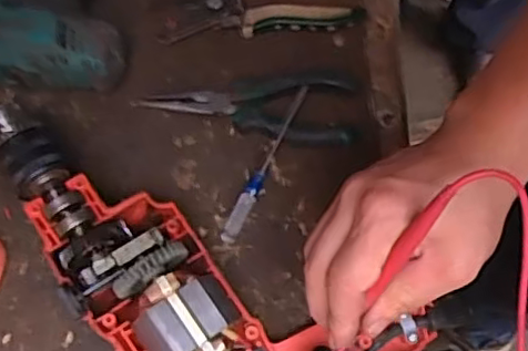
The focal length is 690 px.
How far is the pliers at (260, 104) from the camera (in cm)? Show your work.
Edge pixels: (156, 96), (347, 95)
Real size across the line of sight ≈ 14.2 cm
Size in pixels = √((347 − 156)² + (96 − 95)²) = 191 px
Distance = focal length × real size ÷ size in pixels = 690 × 14.2 ÷ 191 = 51.3 cm
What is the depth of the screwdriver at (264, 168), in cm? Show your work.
Edge pixels: (307, 86), (224, 244)
Real size across the line of sight ≈ 12.8 cm
Size in pixels = √((307 − 224)² + (244 − 86)²) = 178 px
Distance = focal length × real size ÷ size in pixels = 690 × 12.8 ÷ 178 = 49.6 cm
